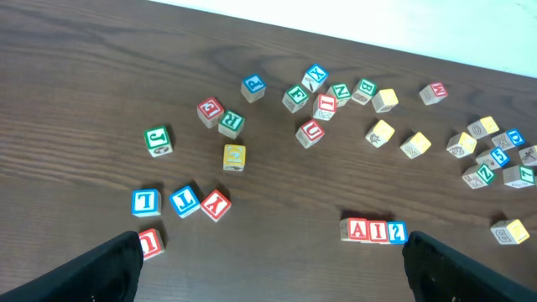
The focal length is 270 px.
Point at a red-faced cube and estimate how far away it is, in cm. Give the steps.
Position in the image: (215, 205)
Opposite edges: (207, 214), (223, 196)
Span in pixels = sqrt((223 - 207)^2 + (214 - 196)^2) = 24 px
True span: about 3.1 cm
Distance = focal length * true span / span in pixels = 270 * 3.1 / 24 = 34.9 cm
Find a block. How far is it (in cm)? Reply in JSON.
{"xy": [509, 231], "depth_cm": 42.6}
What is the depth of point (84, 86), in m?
0.419
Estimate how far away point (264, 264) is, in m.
0.375
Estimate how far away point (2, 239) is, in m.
0.332
